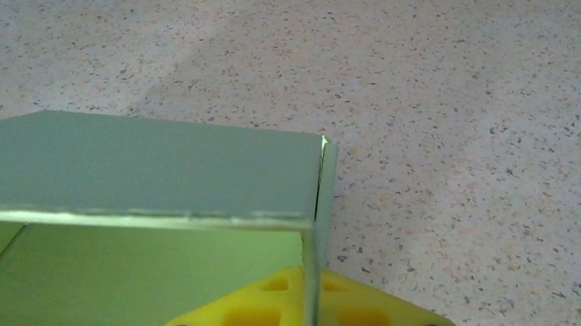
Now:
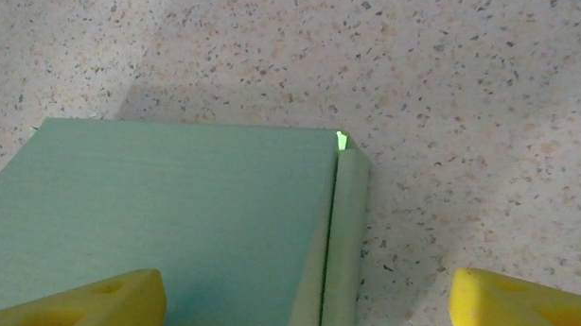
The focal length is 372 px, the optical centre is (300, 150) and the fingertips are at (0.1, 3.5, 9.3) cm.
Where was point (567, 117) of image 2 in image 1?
[478, 169]
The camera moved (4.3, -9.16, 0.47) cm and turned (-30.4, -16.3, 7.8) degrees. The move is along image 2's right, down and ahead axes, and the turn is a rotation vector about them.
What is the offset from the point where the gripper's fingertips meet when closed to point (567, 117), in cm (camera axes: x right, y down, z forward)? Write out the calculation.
In image 1: (478, 169)
Lens distortion: small
With the camera's turn undone = (478, 169) rotated by (30.4, 16.3, -7.8) degrees = (668, -113)
Parallax in y = -113 - 117 = -230 px
Pixels from centre = -113 - 150 = -263 px
Depth = (focal length * move down - pixels from centre * move ahead) / parallax = (372 * (-9.16) - (-263) * 0.47) / (-230) = (-3407.52 - (-123.61)) / (-230) = -3283.91 / (-230) = 14.3 cm
Right of the camera = (x - centre x) * depth / focal length = (567 - 300) * 14.3 / 372 = 10.3 cm
Down from the camera = (y - centre y) * depth / focal length = (117 - 150) * 14.3 / 372 = -1.3 cm
Offset = (right, down, depth) - fingertips = (10.3, -1.3, 14.3) - (0.1, 3.5, 9.3) = (10.2, -4.8, 5.0) cm
Would the fingertips close on that exact spot? no
